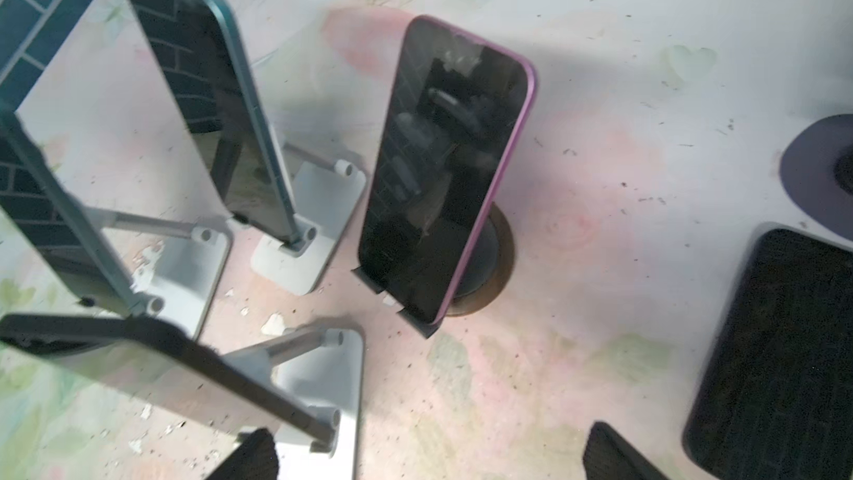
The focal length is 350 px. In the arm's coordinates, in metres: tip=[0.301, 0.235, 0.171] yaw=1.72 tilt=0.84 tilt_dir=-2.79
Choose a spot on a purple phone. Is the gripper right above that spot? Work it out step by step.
Purple phone: pixel (463, 89)
Going straight down, the gripper lands at: (474, 403)
Offset right in the picture ~ 0.013 m (as if seen from straight overhead; perspective puts the point's pixel left of the landing spot)
Offset up in the picture ~ 0.132 m
Picture right, in the arm's axes = (cos(yaw), sin(yaw)) = (cos(1.72), sin(1.72)) = (-0.149, 0.989)
Picture up, in the arm's axes = (-sin(yaw), cos(yaw)) = (-0.989, -0.149)
Move = offset right * picture right + offset up * picture up = 0.013 * (-0.149, 0.989) + 0.132 * (-0.989, -0.149) = (-0.132, -0.007) m
Goal = tip + move = (0.301, 0.235) + (-0.132, -0.007) = (0.169, 0.228) m
Distance to move = sqrt((-0.132)**2 + (-0.007)**2) = 0.132 m
Lined up (within 0.02 m)? 0.132 >= 0.02, so no
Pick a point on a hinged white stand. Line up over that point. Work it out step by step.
Hinged white stand: pixel (327, 189)
Going straight down, the gripper lands at: (474, 403)
Offset right in the picture ~ -0.119 m
Offset up in the picture ~ 0.159 m
Picture right, in the arm's axes = (cos(yaw), sin(yaw)) = (cos(1.72), sin(1.72)) = (-0.149, 0.989)
Picture up, in the arm's axes = (-sin(yaw), cos(yaw)) = (-0.989, -0.149)
Move = offset right * picture right + offset up * picture up = -0.119 * (-0.149, 0.989) + 0.159 * (-0.989, -0.149) = (-0.140, -0.141) m
Goal = tip + move = (0.301, 0.235) + (-0.140, -0.141) = (0.161, 0.094) m
Distance to move = sqrt((-0.140)**2 + (-0.141)**2) = 0.199 m
Lined up before the move (within 0.02 m)? 0.199 >= 0.02, so no
